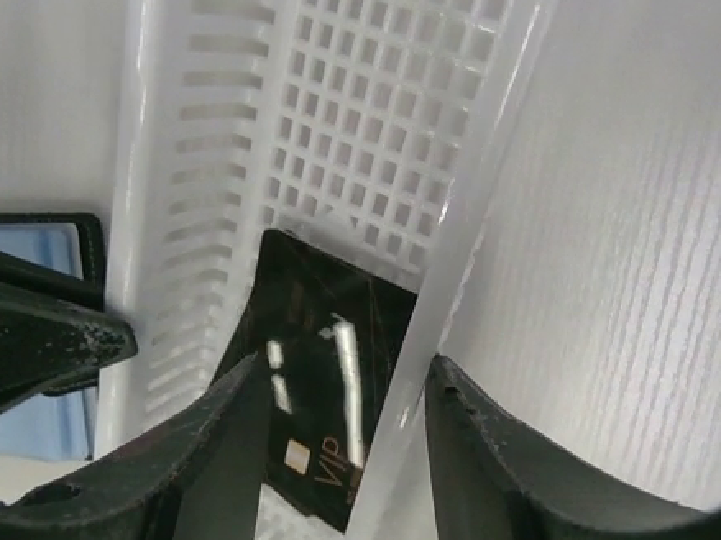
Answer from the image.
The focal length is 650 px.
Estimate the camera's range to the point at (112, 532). I'd estimate 0.053 m.
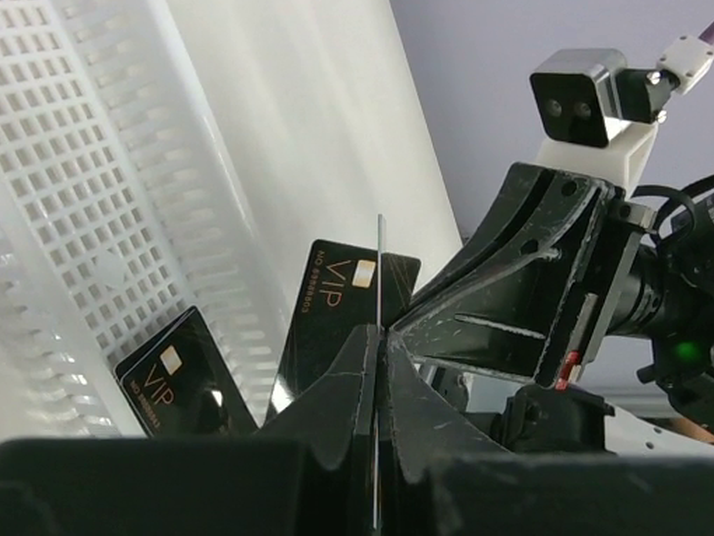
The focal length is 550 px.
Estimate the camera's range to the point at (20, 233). I'd estimate 0.168 m.
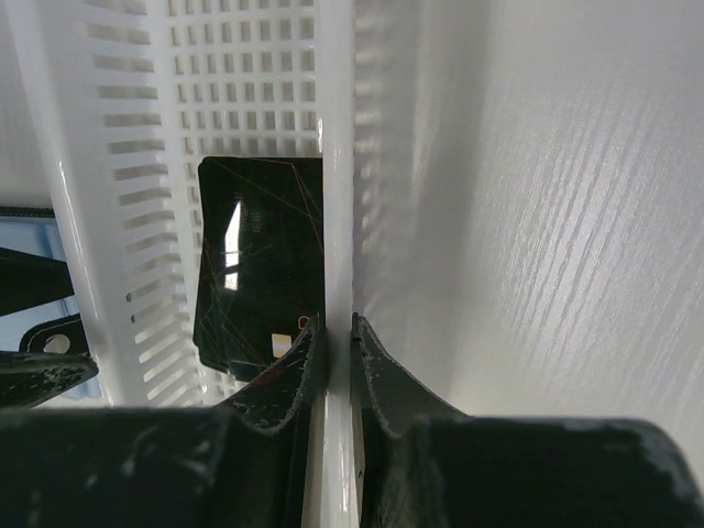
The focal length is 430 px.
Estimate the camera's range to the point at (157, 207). I'd estimate 0.173 m.
